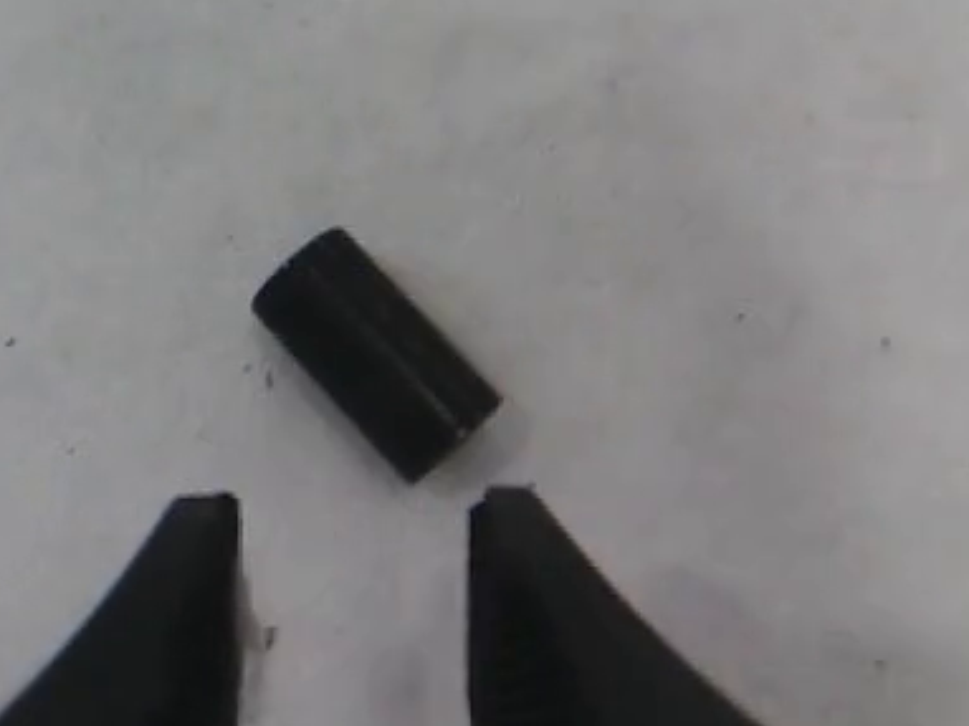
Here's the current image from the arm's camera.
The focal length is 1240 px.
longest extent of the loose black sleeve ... 3.3 cm
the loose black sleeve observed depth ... 16.4 cm
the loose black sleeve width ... 1.8 cm
